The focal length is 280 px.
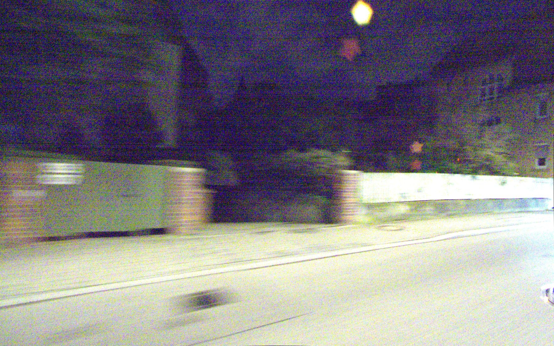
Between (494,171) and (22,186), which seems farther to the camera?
(494,171)

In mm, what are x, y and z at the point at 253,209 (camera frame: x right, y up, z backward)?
(-1417, -1817, -15683)

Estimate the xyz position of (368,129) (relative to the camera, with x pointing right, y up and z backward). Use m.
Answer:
(13.01, 6.48, -41.48)

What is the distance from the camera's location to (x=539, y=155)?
1775 centimetres

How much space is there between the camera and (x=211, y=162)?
17.4 meters

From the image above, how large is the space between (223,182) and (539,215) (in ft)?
49.6

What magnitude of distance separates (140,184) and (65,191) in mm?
1370

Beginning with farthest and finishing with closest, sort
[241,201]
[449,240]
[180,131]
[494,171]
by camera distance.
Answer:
[180,131] > [241,201] > [494,171] > [449,240]

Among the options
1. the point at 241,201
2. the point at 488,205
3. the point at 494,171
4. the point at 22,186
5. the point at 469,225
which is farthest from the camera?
the point at 241,201

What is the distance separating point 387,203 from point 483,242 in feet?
9.44

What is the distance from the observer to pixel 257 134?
662 inches

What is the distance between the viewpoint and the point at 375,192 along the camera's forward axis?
9149mm

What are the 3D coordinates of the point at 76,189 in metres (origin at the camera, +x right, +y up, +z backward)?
(-4.12, -0.27, -5.77)

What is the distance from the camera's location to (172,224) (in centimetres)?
636

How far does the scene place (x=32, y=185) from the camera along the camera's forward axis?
550 cm

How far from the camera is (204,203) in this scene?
7541 millimetres

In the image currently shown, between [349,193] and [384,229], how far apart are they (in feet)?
4.61

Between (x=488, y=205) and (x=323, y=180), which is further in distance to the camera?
(x=488, y=205)

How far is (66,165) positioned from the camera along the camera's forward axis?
5.69 meters

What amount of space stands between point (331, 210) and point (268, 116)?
315 inches

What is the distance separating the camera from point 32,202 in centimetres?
549

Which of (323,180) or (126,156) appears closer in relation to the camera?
(323,180)

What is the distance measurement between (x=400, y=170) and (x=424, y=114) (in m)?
17.7
